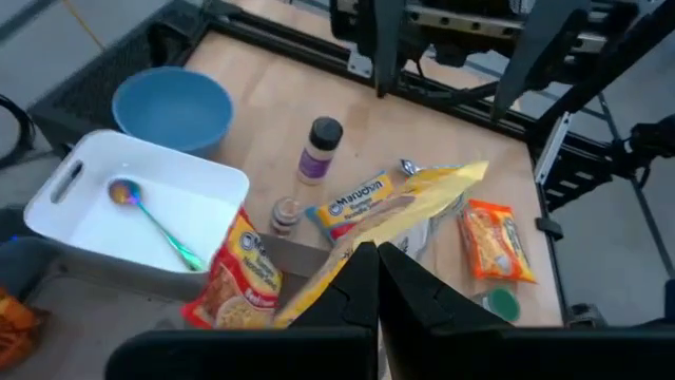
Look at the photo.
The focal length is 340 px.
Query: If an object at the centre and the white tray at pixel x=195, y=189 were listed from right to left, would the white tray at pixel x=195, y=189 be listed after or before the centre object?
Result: after
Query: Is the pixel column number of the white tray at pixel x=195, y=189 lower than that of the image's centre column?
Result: yes
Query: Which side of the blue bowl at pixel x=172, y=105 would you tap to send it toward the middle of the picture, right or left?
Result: left
